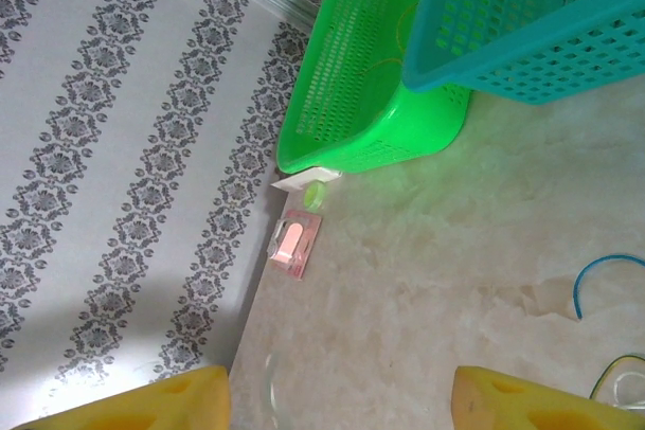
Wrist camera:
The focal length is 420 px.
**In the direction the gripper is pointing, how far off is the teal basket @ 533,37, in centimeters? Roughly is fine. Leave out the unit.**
16

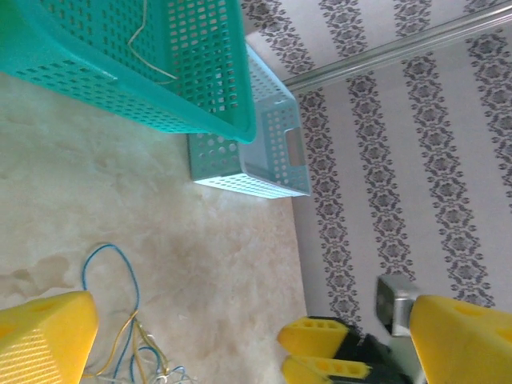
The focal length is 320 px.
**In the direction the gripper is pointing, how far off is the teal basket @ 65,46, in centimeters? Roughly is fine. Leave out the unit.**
10

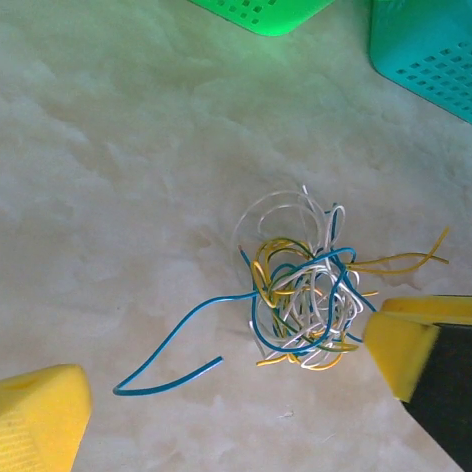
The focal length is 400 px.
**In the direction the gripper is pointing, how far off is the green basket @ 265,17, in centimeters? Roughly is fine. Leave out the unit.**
19

